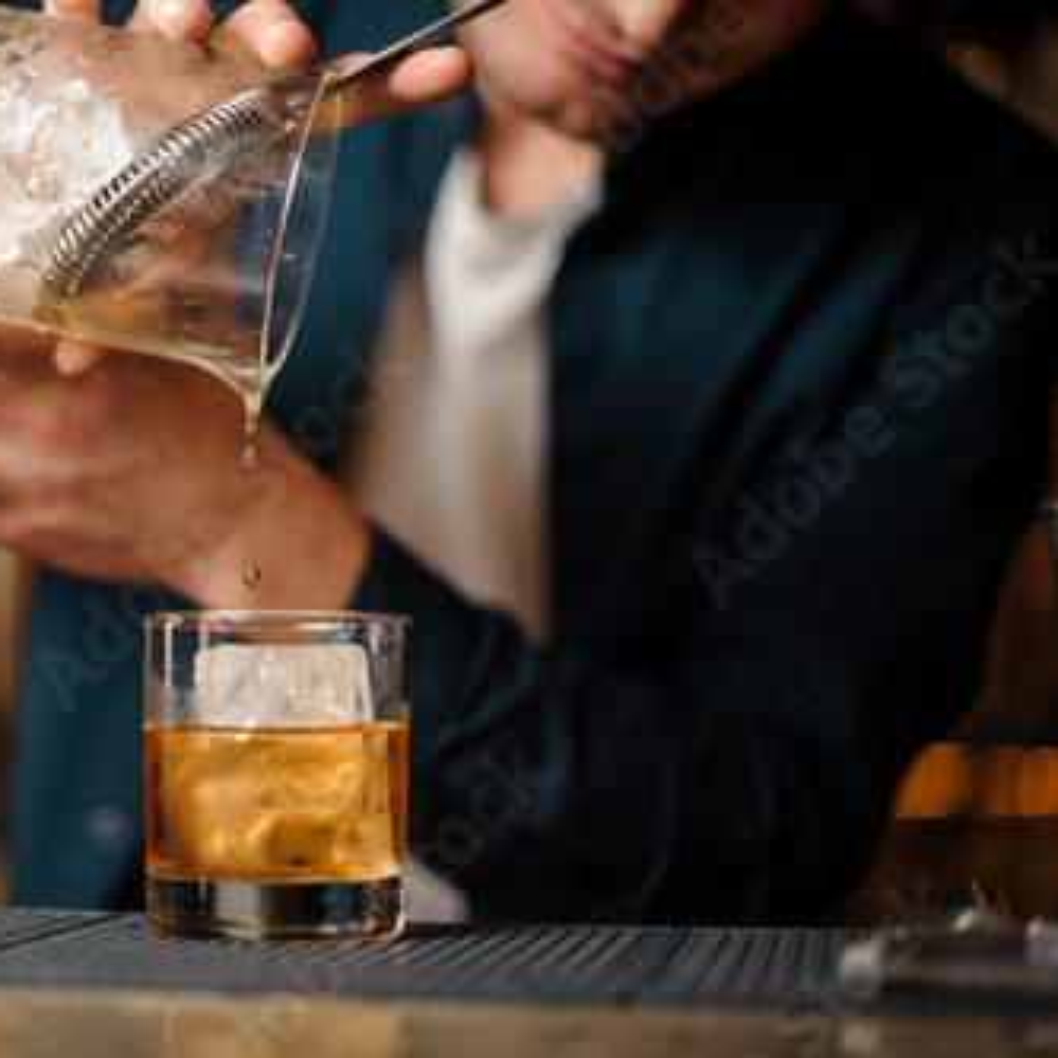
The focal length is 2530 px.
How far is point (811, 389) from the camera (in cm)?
104.6
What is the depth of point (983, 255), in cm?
104.2
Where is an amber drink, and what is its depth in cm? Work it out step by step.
Location: (274, 776)
Opposite edges: (274, 614), (278, 938)
Size in the image = sqrt((278 - 274)^2 + (938 - 614)^2) = 324 px
Physical size: about 9.3 cm
Depth = focal length * physical size / size in the image = 2530 * 9.3 / 324 = 72.6 cm
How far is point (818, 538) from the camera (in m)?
1.017
